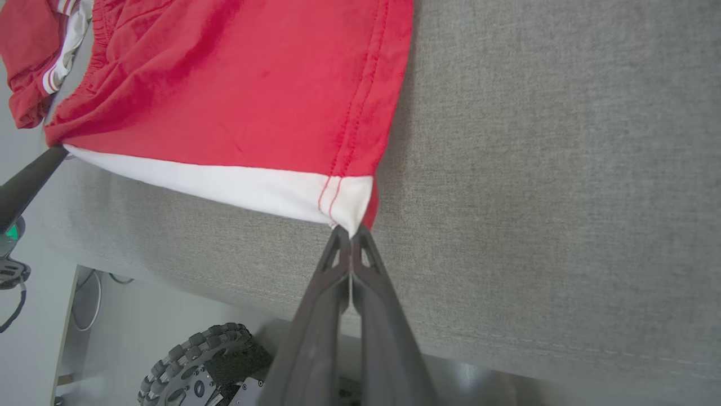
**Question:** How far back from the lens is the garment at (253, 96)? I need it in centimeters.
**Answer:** 16.4 centimeters.

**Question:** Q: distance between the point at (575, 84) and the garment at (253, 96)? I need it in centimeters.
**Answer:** 16.0 centimeters.

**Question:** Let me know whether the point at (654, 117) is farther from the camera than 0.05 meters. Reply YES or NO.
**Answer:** YES.

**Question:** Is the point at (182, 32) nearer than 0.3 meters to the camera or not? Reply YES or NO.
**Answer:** YES.

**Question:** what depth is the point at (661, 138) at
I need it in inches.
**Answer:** 3.7 inches.

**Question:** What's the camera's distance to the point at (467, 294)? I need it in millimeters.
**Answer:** 128 millimeters.

